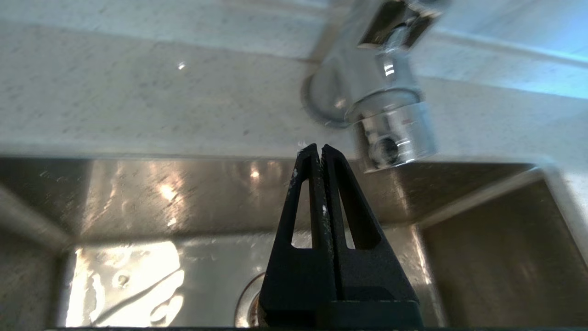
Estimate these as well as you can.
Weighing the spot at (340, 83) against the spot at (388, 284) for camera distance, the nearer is the spot at (388, 284).
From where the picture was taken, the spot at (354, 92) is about 189 mm away.
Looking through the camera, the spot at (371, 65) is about 185 mm away.
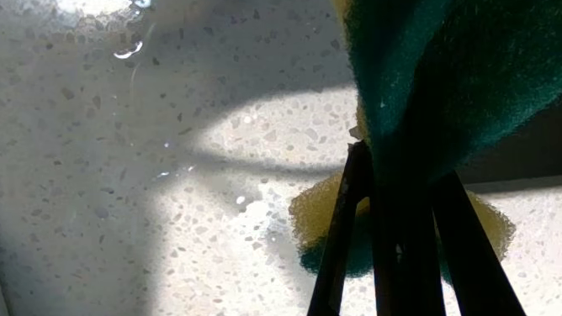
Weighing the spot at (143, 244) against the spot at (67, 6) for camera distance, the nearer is the spot at (67, 6).
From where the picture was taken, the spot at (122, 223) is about 235 mm away.
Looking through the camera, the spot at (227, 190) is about 234 mm away.
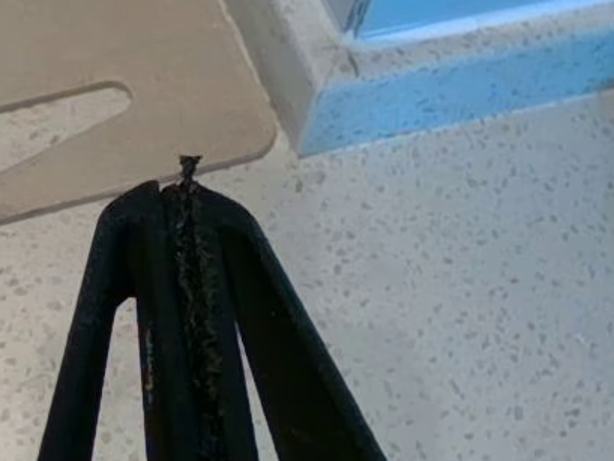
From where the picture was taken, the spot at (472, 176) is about 417 mm away.
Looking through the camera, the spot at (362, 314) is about 372 mm away.
